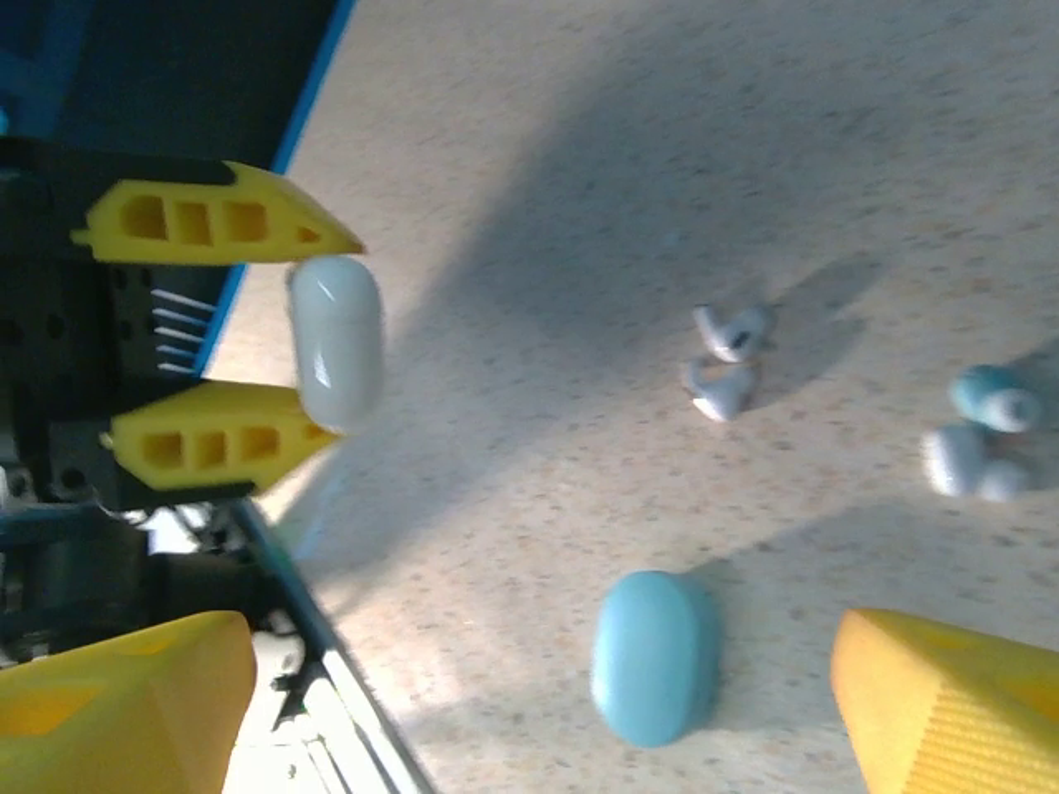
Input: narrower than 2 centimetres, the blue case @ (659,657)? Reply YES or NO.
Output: NO
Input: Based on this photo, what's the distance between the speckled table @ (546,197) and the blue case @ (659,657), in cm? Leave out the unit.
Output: 23.9
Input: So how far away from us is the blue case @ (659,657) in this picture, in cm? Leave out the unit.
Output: 21.9
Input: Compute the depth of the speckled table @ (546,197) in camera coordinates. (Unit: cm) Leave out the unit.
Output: 35.0
